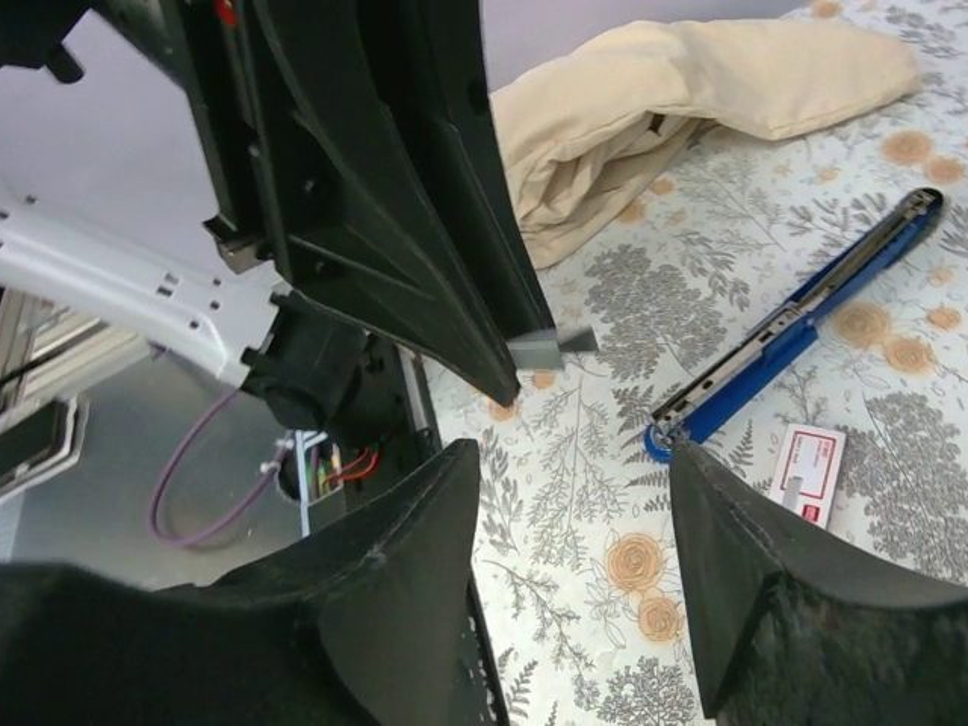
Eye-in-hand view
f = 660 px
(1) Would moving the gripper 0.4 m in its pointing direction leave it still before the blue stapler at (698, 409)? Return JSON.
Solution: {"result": false}
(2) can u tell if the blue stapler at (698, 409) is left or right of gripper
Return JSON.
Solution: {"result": "right"}
